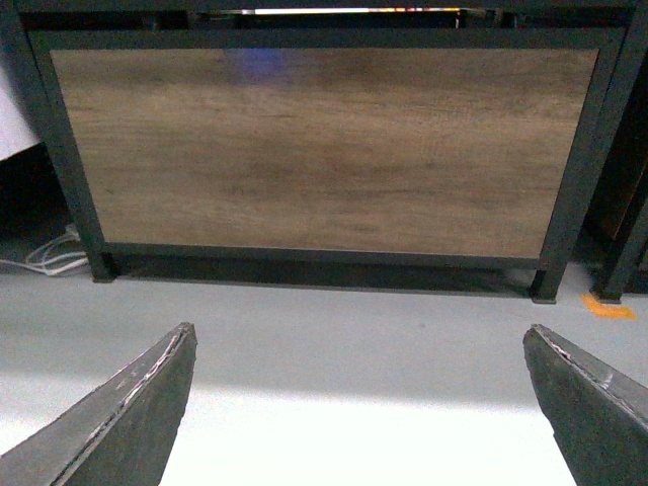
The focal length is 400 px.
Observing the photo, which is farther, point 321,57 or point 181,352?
point 321,57

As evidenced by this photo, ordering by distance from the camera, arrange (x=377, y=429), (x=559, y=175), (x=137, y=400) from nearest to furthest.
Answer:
(x=137, y=400)
(x=377, y=429)
(x=559, y=175)

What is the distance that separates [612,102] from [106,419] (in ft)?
2.870

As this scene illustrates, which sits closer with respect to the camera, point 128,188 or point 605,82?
point 605,82

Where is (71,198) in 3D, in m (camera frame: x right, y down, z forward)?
(-0.554, -0.108, 0.878)

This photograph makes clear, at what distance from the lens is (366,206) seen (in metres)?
0.822

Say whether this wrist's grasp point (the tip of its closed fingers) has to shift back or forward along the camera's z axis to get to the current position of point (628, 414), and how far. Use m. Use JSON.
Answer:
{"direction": "back", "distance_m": 0.031}

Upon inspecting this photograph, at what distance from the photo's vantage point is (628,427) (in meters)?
0.070

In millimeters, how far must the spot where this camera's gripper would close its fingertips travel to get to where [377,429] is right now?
623

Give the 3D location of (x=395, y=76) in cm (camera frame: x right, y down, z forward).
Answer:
(12.3, -29.5, 69.1)

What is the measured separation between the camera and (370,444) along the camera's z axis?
632mm

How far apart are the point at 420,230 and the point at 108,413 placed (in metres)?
0.813

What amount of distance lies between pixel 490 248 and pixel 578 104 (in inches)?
12.20

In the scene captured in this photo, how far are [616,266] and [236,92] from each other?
898mm

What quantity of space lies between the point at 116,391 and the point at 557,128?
0.823 m

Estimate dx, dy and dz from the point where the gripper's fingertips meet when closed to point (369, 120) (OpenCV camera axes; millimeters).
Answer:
(75, -254, 632)

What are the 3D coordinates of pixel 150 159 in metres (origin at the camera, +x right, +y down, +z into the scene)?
(-0.348, -0.178, 0.805)

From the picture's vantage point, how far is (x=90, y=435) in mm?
64

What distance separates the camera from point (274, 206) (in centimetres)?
84.0

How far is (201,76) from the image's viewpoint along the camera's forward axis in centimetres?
71.5

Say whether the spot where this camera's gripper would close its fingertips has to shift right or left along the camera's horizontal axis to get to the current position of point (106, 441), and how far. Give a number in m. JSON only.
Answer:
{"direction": "left", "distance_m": 0.043}

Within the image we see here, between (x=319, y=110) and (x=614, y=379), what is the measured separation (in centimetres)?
71.1

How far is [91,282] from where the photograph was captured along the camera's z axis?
99.2 centimetres

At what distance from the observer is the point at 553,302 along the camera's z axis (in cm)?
90.0

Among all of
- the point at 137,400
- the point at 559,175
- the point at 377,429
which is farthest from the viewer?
the point at 559,175

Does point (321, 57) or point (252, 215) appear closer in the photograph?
point (321, 57)

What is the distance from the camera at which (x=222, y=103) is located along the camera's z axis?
28.99 inches
